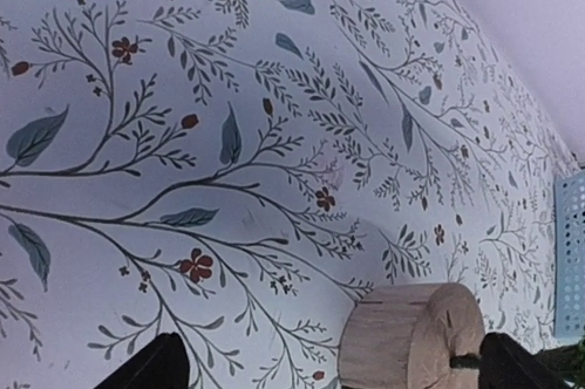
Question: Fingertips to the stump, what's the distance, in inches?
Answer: 4.5

